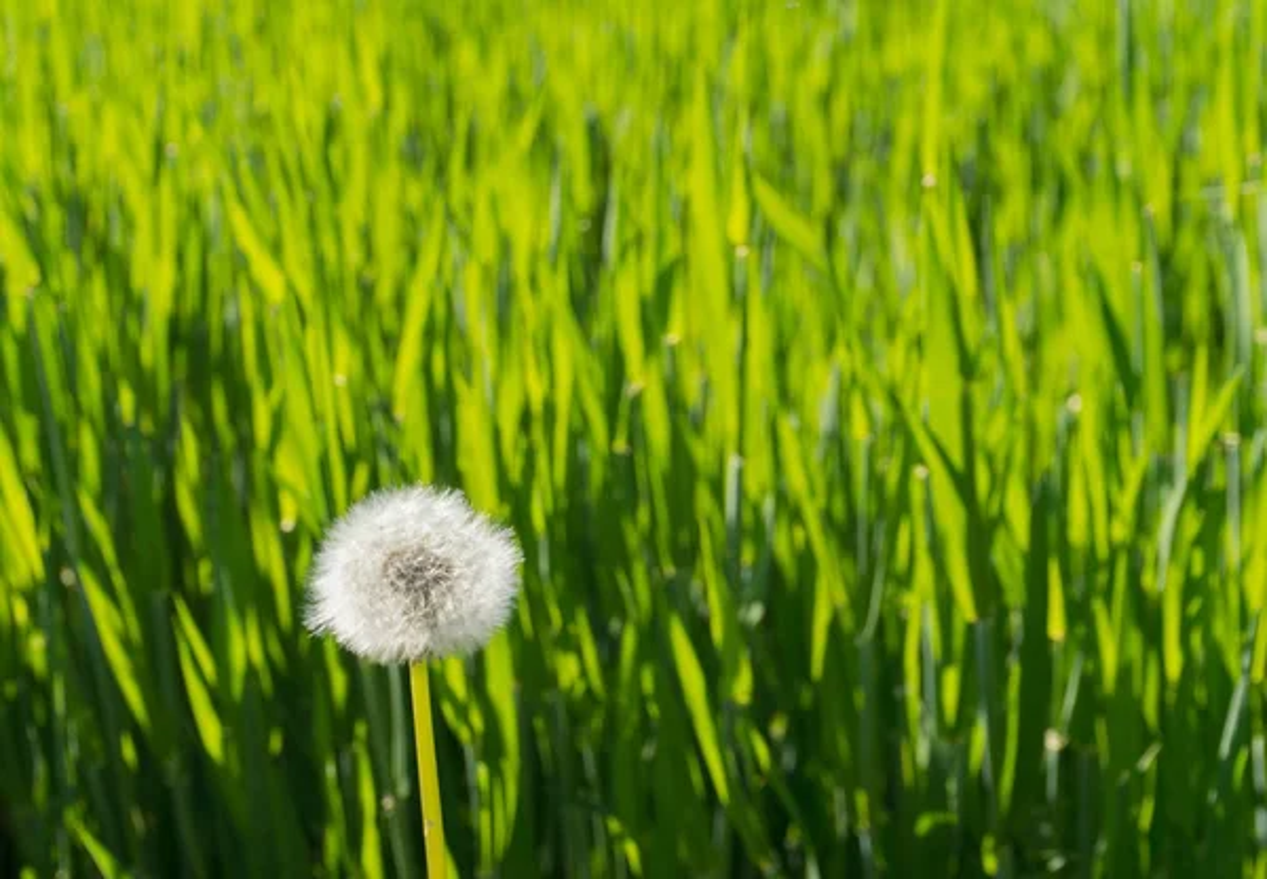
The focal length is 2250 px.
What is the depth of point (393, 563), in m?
0.47
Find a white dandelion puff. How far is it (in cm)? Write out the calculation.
Pixel: (412, 577)
Endpoints: (309, 592), (522, 558)
Apparent size = √((522 - 309)² + (592 - 558)²) = 216 px
Physical size ≈ 4.5 cm
Depth = focal length · physical size / apparent size = 2250 · 4.5 / 216 = 46.9 cm
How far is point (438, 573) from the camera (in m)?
0.47
